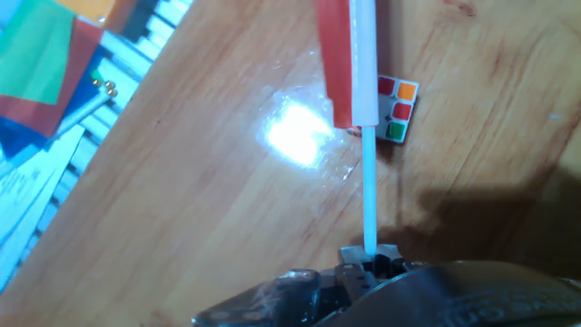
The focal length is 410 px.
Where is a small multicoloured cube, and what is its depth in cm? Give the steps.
Location: (398, 90)
Edges: (387, 139), (399, 79)
Size in pixels = √((399 − 387)² + (139 − 79)²) = 61 px
True size ≈ 5.5 cm
Distance from the camera = focal length × true size / size in pixels = 410 × 5.5 / 61 = 37.0 cm
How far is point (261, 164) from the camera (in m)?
0.45
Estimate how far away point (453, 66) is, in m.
0.42
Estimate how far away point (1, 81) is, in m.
0.48
